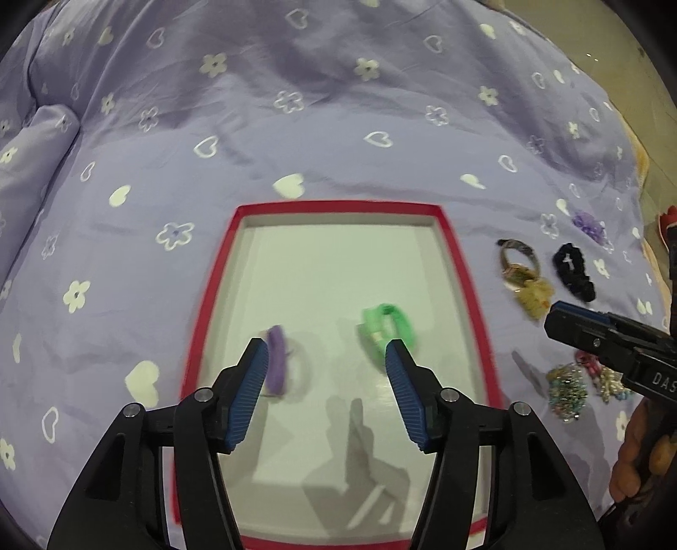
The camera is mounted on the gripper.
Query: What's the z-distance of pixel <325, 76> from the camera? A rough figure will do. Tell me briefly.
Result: Somewhere near 31cm.
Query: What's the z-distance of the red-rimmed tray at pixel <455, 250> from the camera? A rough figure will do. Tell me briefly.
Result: Somewhere near 22cm.
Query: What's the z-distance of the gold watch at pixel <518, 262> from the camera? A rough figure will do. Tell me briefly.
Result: Somewhere near 24cm.
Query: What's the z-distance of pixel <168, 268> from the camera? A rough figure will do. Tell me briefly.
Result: Somewhere near 22cm.
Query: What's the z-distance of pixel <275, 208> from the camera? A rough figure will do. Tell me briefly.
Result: Somewhere near 26cm.
